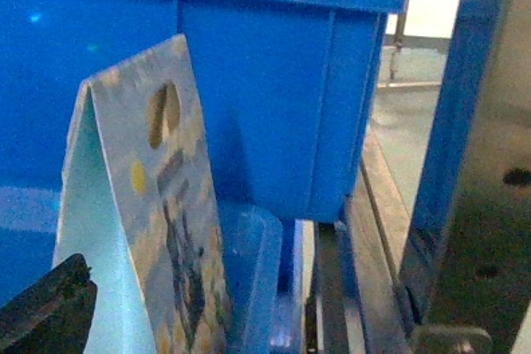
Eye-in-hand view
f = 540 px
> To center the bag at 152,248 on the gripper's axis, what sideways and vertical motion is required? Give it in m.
You'd move 0.051m to the left and 0.051m down.
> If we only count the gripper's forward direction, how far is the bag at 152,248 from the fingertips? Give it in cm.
6.6cm.
